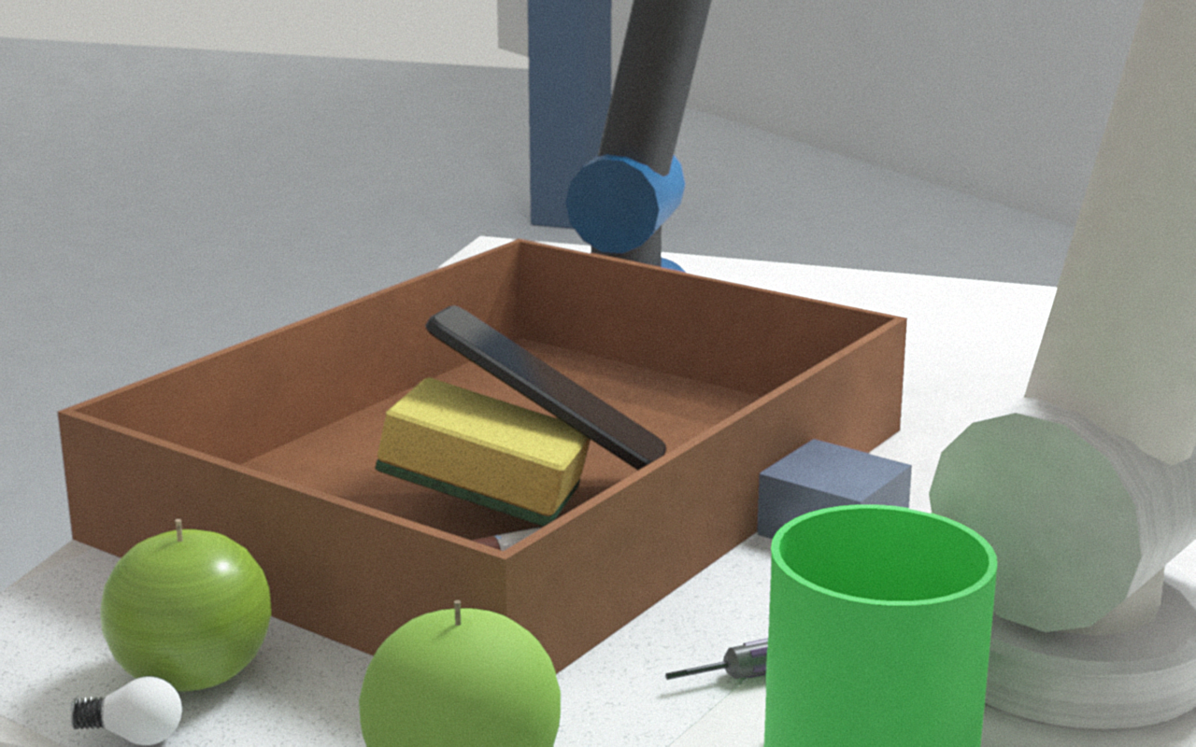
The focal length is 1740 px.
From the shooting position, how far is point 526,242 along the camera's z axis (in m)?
1.215

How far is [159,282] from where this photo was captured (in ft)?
11.316

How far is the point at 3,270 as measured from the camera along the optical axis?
3524 mm

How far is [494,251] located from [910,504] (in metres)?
0.360

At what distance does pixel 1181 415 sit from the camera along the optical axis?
73.6 cm

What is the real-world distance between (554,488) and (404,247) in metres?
2.814

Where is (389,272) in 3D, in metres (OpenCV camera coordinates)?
(-0.422, -0.205, 3.514)

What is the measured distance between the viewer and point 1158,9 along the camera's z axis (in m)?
0.679

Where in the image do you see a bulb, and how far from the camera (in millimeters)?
(132, 711), 740 millimeters

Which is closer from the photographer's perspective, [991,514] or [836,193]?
[991,514]

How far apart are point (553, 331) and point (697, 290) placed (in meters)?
0.129

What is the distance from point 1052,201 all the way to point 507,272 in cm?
288.2

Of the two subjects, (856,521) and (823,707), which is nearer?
(823,707)

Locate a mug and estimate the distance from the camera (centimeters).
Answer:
(877,646), 67.3 centimeters

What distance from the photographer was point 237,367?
3.325ft

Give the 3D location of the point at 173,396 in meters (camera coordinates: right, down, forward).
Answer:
(-0.239, 0.013, 0.976)

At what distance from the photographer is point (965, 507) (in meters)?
0.773

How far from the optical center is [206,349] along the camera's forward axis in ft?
10.110

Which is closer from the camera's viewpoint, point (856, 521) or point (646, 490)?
point (856, 521)
